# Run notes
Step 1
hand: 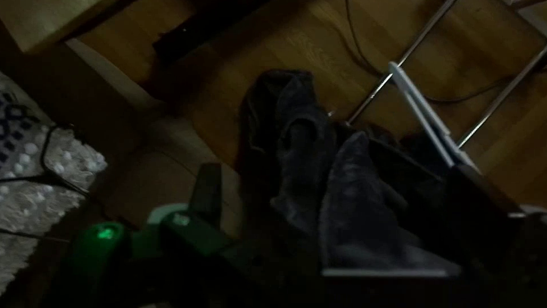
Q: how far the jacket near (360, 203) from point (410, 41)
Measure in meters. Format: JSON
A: {"value_m": 0.763}
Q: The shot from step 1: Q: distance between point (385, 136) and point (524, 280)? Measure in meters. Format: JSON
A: {"value_m": 1.106}
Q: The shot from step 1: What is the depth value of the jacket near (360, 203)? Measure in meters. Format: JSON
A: {"value_m": 0.573}
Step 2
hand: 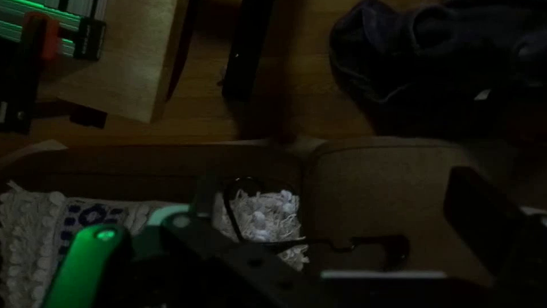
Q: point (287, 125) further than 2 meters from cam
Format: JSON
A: {"value": false}
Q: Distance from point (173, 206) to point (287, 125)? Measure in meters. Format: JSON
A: {"value_m": 0.573}
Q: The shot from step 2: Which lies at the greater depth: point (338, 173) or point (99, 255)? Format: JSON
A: {"value": "point (338, 173)"}
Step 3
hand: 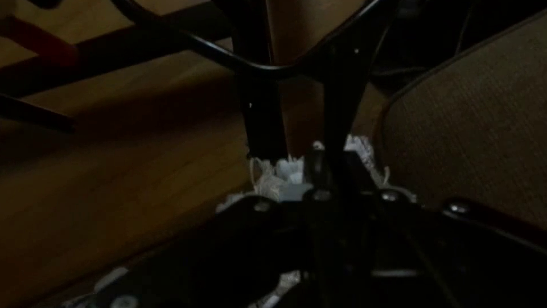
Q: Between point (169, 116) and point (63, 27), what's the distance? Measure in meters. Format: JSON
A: {"value_m": 0.447}
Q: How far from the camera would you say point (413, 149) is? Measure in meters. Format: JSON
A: {"value_m": 0.379}
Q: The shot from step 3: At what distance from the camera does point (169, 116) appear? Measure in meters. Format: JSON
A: {"value_m": 0.996}
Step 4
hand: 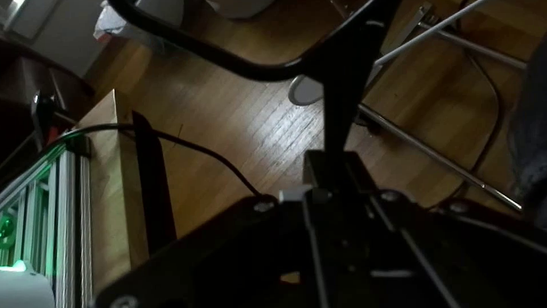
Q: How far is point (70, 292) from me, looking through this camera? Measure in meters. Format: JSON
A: {"value_m": 0.461}
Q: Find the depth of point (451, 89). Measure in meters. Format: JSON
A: {"value_m": 1.095}
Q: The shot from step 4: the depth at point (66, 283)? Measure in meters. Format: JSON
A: {"value_m": 0.465}
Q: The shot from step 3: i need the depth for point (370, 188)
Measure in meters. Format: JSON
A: {"value_m": 0.138}
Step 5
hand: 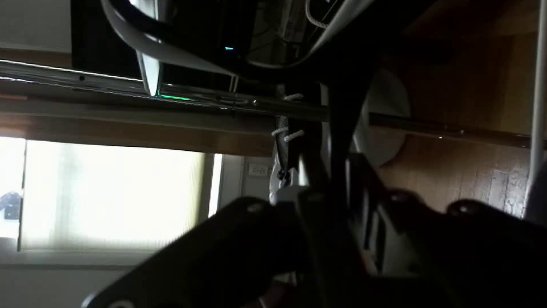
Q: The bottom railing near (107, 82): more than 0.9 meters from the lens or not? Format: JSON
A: {"value": false}
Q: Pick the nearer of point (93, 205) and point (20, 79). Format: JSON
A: {"value": "point (20, 79)"}
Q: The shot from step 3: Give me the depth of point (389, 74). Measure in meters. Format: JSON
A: {"value_m": 0.816}
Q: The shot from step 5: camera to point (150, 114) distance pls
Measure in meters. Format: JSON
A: {"value_m": 2.023}
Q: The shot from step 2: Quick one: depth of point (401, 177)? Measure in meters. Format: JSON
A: {"value_m": 0.639}
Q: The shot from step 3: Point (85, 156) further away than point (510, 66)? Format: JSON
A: {"value": true}
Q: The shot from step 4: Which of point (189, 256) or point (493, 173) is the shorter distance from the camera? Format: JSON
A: {"value": "point (189, 256)"}
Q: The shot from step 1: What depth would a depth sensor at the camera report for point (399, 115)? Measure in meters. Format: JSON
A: {"value_m": 1.210}
